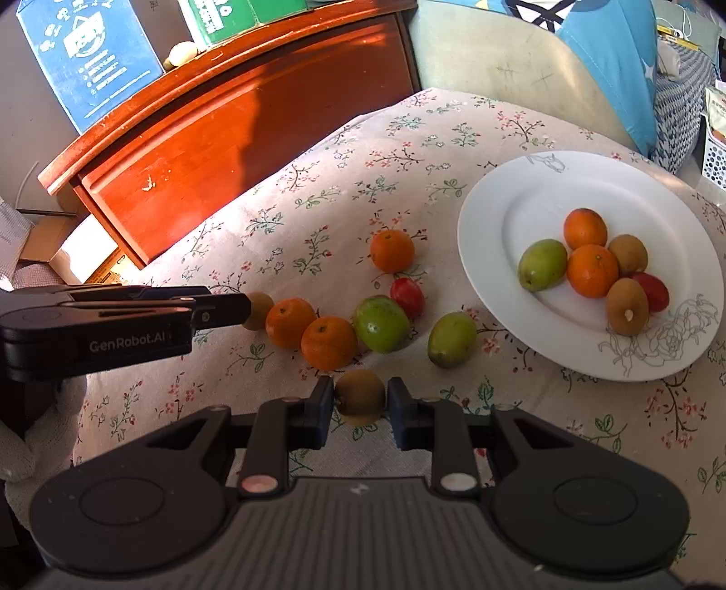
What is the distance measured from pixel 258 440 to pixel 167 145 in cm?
34.7

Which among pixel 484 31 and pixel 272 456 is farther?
pixel 484 31

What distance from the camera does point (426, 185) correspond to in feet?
0.92

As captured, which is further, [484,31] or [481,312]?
[484,31]

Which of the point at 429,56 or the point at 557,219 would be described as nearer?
the point at 557,219

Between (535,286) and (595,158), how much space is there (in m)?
0.16

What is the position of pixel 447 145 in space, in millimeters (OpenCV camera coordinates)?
(92, -164, 310)

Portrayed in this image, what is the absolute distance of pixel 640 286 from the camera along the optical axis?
0.14m

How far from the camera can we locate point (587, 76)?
216 mm

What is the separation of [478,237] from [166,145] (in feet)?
1.05

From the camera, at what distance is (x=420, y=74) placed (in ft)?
1.34

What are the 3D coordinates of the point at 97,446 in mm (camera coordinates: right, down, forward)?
(-215, 116, 199)

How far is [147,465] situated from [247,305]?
0.14 metres

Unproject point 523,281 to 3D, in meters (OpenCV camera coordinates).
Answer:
(0.096, -0.014, 0.178)

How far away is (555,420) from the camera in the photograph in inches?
5.60

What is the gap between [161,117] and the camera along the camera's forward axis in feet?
0.88

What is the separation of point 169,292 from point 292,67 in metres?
0.30

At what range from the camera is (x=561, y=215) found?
0.21m

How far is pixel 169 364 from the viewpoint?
23.6 centimetres

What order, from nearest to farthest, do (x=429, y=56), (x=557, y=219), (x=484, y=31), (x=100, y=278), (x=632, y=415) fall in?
(x=632, y=415), (x=557, y=219), (x=484, y=31), (x=429, y=56), (x=100, y=278)

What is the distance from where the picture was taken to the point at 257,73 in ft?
0.97

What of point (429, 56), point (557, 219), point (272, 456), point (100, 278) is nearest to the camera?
point (272, 456)

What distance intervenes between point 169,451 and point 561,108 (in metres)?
0.42
